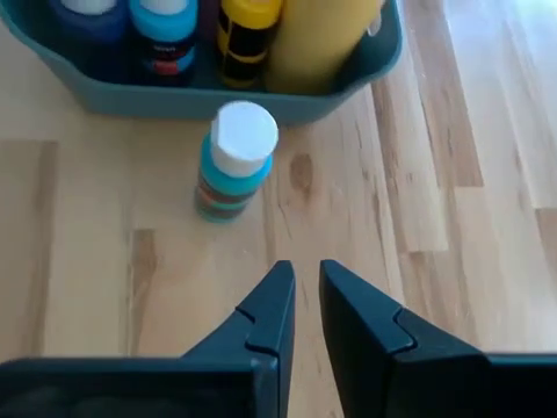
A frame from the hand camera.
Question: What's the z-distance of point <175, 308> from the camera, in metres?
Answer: around 0.220m

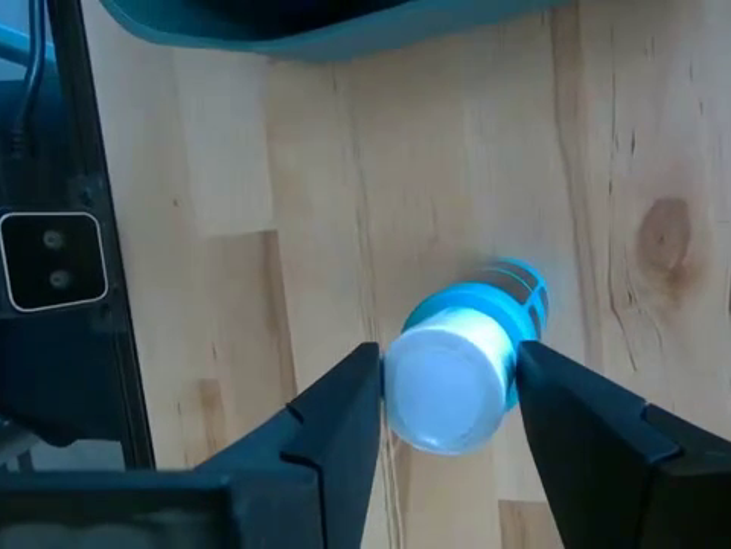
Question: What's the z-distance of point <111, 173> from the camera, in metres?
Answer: around 0.258m

